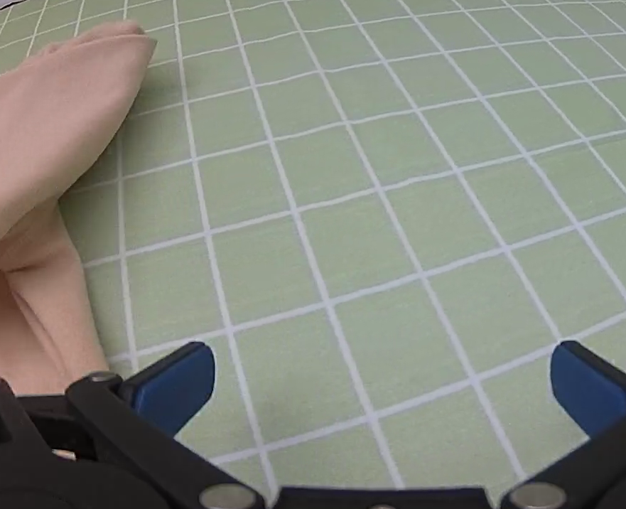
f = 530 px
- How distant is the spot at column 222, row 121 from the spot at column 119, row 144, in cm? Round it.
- 6 cm
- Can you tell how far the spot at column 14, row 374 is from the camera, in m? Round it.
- 0.18 m
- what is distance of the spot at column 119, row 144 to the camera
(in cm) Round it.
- 26 cm
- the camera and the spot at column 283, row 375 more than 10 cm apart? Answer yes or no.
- yes
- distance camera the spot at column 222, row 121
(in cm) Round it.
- 27 cm
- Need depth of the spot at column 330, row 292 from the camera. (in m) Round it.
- 0.20 m
